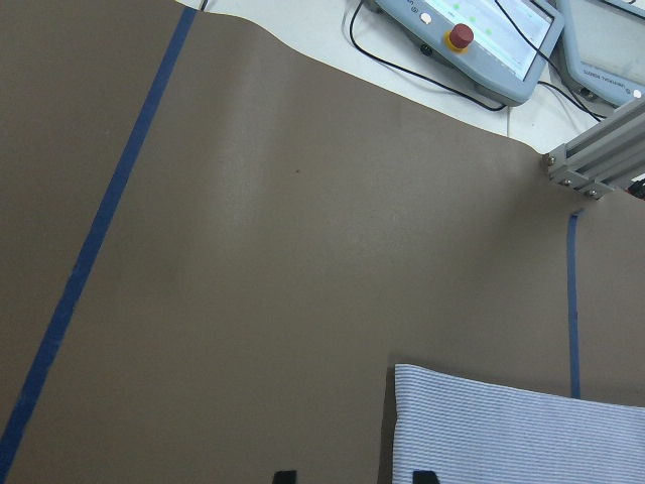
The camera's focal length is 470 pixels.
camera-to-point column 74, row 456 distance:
263 mm
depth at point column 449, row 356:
368 mm
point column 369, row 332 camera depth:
351 mm
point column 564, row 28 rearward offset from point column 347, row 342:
358 mm
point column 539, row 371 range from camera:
393 mm
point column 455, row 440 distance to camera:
341 mm
